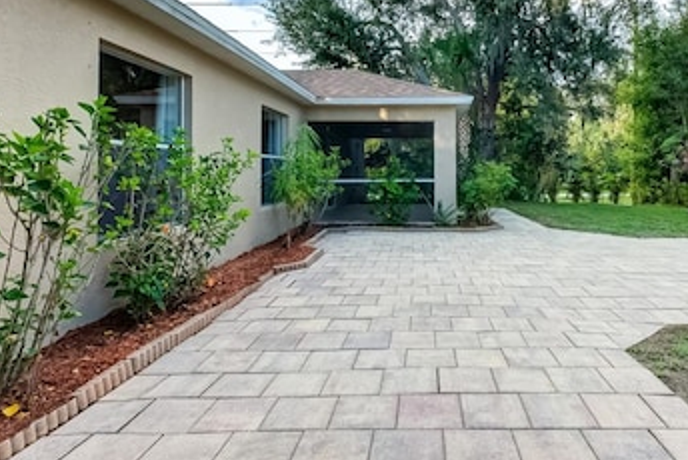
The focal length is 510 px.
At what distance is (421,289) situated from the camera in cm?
525

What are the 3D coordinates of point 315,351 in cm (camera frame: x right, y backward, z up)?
(-16, -363, -79)

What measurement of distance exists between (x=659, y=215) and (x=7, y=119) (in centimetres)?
1377

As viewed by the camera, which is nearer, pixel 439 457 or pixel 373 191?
pixel 439 457

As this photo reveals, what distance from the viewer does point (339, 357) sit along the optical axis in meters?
3.49

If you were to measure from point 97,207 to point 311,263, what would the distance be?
3683 mm

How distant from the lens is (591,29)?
14.8 m

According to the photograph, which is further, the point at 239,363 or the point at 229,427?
the point at 239,363

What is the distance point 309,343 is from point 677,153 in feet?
47.1

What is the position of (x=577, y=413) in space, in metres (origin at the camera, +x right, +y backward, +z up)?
(1.19, -2.53, -0.92)

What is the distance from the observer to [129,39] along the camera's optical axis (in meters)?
4.59

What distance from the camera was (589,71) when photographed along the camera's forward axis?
15.2 meters

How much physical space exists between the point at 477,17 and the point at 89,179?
555 inches

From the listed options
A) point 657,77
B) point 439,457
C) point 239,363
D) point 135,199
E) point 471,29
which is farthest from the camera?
point 471,29

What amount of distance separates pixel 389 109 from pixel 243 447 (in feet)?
27.2

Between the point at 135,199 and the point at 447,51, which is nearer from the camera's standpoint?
the point at 135,199

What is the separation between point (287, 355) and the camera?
358 centimetres

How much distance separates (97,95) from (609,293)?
4.94 m

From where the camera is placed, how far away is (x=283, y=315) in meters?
4.53

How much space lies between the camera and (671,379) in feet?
9.39

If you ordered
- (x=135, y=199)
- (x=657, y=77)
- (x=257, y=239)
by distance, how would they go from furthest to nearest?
(x=657, y=77)
(x=257, y=239)
(x=135, y=199)

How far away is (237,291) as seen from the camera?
5.17 metres

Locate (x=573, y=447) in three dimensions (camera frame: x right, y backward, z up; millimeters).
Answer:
(1022, -2225, -945)
